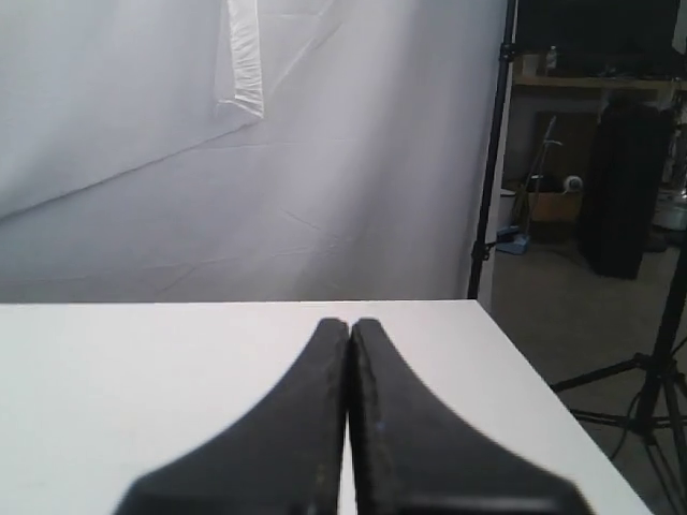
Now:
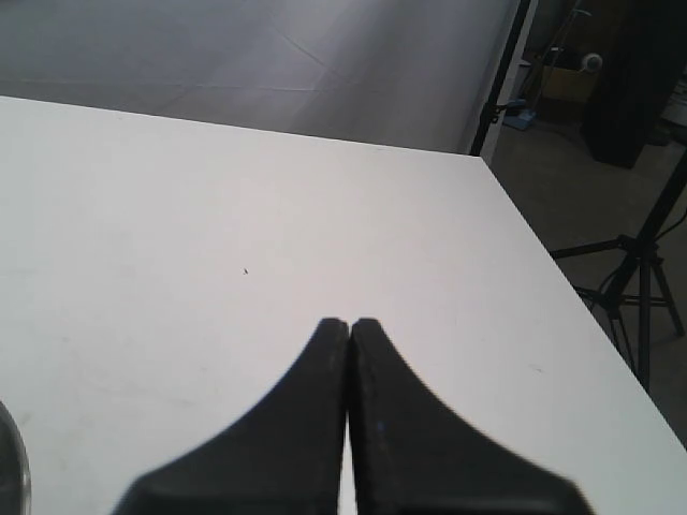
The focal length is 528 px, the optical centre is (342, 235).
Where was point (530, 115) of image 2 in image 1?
[525, 239]
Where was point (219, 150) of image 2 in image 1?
[223, 331]
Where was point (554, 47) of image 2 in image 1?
[534, 175]
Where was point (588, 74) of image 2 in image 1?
[572, 194]
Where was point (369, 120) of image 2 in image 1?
[366, 272]
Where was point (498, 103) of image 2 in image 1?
[486, 241]
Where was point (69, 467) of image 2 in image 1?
out of view
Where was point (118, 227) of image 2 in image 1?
[127, 429]
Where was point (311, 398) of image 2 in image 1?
on the gripper
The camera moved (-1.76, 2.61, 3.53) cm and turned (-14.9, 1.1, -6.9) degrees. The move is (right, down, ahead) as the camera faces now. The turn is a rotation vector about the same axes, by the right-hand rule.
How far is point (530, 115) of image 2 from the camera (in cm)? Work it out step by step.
Match in image 1: (525, 239)
Lens distortion: small
Corrected for the turn = (525, 239) rotated by (14.9, -1.1, 6.9) degrees = (525, 122)
Shift in y = 122 - 115 = 7 px, too small to triangulate
Depth: about 347.8 cm
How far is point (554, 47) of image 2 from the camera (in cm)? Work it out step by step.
Match in image 1: (534, 175)
Lens distortion: small
Corrected for the turn = (534, 175) rotated by (14.9, -1.1, 6.9) degrees = (548, 55)
Shift in y = 55 - 47 = 8 px, too small to triangulate
Depth: about 341.6 cm
